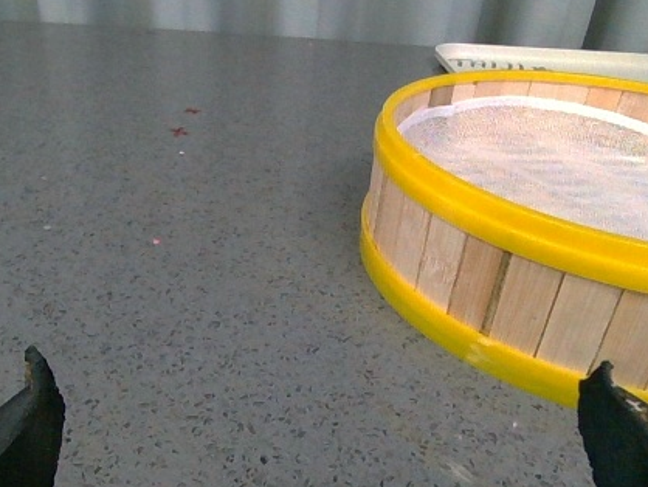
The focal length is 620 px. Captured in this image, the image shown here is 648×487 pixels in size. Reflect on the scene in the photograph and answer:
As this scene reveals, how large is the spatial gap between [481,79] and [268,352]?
223 mm

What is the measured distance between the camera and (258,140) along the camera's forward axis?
43.9 cm

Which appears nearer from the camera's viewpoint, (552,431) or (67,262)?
(552,431)

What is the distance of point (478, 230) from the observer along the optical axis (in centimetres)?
22.5

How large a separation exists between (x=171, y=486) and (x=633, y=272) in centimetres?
15.7

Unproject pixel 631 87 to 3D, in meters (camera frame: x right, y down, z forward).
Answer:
(0.179, -0.091, 0.383)

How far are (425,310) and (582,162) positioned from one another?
17.3cm

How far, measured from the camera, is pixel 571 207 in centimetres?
31.4

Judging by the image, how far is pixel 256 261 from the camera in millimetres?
297

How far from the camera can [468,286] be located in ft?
0.78

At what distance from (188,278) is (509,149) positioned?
8.11 inches

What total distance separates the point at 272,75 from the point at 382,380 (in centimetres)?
42.3

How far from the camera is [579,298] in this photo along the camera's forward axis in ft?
0.70

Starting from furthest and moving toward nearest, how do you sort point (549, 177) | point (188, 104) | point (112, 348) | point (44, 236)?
point (188, 104) > point (549, 177) > point (44, 236) > point (112, 348)

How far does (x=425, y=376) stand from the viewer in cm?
23.8

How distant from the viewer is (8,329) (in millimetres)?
233

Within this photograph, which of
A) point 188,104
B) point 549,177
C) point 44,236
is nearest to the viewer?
point 44,236

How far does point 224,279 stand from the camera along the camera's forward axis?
280mm

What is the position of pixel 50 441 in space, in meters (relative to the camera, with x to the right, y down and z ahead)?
(-0.041, 0.030, 0.089)

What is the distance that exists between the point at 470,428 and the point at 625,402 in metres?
0.13

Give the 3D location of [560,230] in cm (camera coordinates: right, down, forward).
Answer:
(7.6, -0.4, 21.0)

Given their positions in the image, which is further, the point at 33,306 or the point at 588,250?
the point at 33,306

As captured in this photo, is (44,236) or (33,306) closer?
(33,306)
